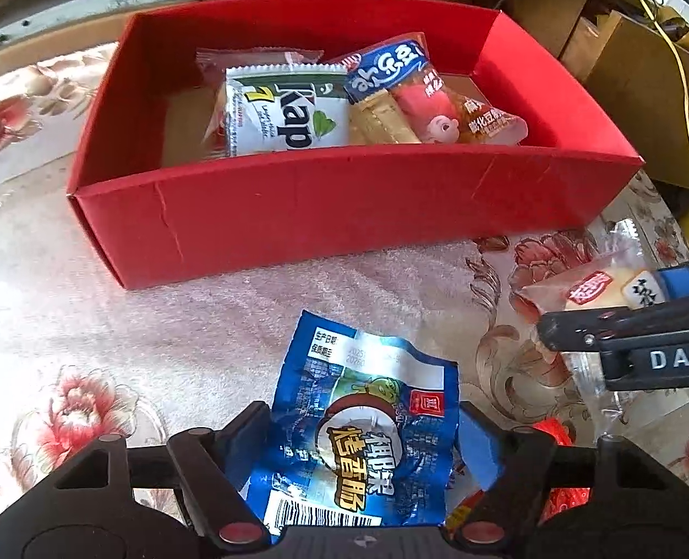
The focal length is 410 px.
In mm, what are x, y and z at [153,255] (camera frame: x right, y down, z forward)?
(-81, -11, 162)

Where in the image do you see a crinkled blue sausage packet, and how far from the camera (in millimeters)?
(366, 430), 129 millimeters

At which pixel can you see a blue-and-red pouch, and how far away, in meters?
[410, 95], 0.233 meters

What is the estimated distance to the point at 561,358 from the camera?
191 mm

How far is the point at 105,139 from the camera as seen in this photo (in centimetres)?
15.3

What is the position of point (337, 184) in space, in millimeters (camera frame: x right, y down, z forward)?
(-3, -37, 157)

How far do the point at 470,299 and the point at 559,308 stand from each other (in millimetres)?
46

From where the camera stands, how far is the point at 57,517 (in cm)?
5.0

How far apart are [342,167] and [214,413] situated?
0.109 m

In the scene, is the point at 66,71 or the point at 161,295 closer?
the point at 161,295

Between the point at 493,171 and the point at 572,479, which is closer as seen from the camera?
the point at 572,479

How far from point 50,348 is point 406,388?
16.3 centimetres

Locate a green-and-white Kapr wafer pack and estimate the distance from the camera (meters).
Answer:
[289,117], 0.177 meters

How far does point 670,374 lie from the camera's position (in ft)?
0.320

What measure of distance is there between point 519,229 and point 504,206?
0.033 metres

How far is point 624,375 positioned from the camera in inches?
4.64

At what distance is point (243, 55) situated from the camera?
20.7 cm

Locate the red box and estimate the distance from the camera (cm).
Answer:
(311, 210), 16.6 cm

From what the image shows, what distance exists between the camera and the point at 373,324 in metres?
0.188

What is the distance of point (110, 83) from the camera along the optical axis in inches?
6.44

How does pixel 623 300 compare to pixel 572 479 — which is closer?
pixel 572 479
